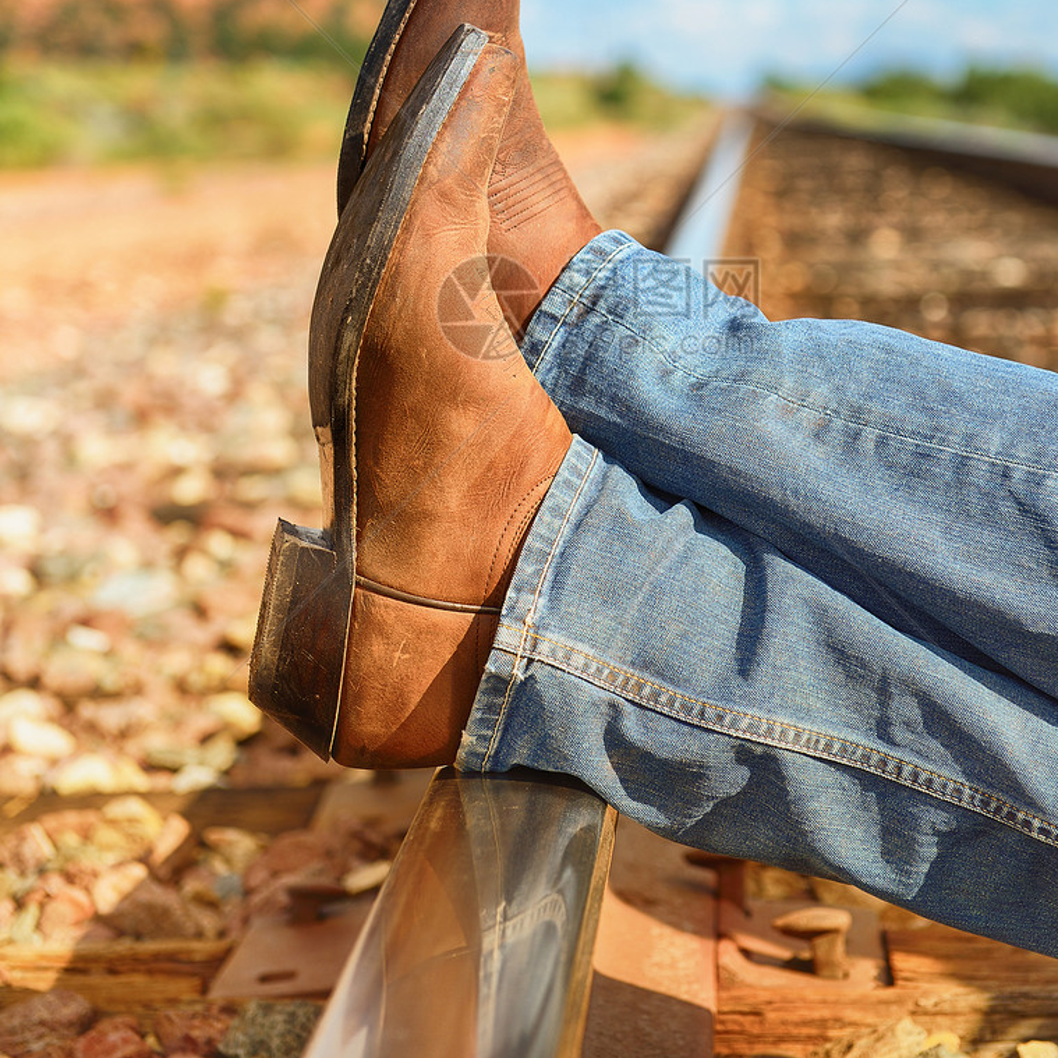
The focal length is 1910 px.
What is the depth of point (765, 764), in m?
0.68
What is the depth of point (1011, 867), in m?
0.68
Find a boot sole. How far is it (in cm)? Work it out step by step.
Position in the image: (335, 345)
Edges: (280, 722), (464, 27)
Span in the image = sqrt((464 - 280)^2 + (722 - 27)^2) = 719 px
Physical span: about 26.9 cm
Distance from the camera = focal length * physical span / span in the image = 1910 * 26.9 / 719 = 71.5 cm
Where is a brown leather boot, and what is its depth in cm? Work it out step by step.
Position in the image: (407, 443)
Edges: (368, 761), (460, 29)
Span in the image = sqrt((460 - 368)^2 + (761 - 29)^2) = 738 px
Physical span: about 27.4 cm
Distance from the camera = focal length * physical span / span in the image = 1910 * 27.4 / 738 = 70.9 cm
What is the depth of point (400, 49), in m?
0.78
